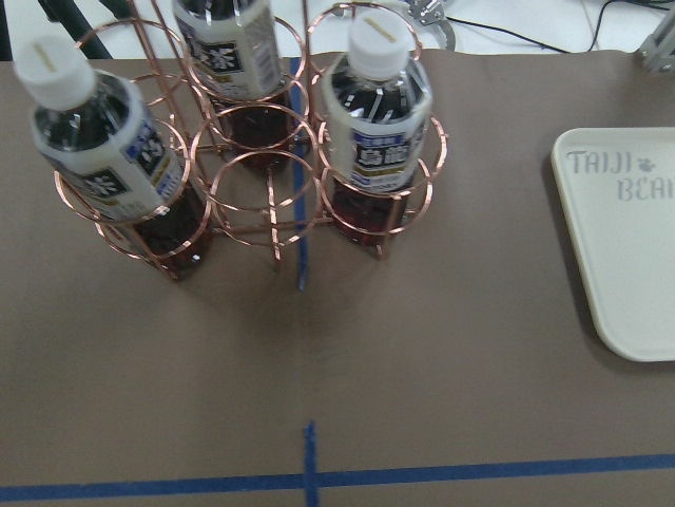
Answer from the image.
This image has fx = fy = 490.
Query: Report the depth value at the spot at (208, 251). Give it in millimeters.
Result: 427
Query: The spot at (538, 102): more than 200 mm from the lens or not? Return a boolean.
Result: True
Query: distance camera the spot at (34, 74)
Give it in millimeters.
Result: 234
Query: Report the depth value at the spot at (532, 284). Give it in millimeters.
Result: 422
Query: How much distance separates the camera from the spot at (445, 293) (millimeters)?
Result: 418
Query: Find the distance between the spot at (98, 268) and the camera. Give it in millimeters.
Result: 421
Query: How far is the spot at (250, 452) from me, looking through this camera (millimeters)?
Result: 369
